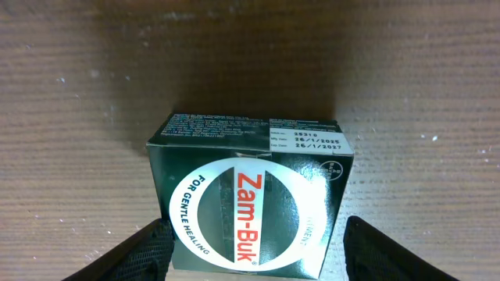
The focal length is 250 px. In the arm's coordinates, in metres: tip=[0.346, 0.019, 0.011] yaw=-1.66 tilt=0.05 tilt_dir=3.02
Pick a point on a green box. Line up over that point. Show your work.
Green box: at (251, 174)
Spot straight below the gripper: (249, 230)
Gap right in the picture ≈ 0.000 m
Gap up in the picture ≈ 0.029 m
Picture right, in the arm's axes = (cos(yaw), sin(yaw)) = (cos(-1.66), sin(-1.66)) = (-0.089, -0.996)
Picture up, in the arm's axes = (-sin(yaw), cos(yaw)) = (0.996, -0.089)
Move = gap right × picture right + gap up × picture up = 0.000 × (-0.089, -0.996) + 0.029 × (0.996, -0.089) = (0.029, -0.003) m
Goal = tip + move = (0.346, 0.019) + (0.029, -0.003) = (0.375, 0.016) m
Length of the move = √(0.029² + (-0.003)²) = 0.029 m
Already lined up (within 0.02 m)? 0.029 ≥ 0.02, so no
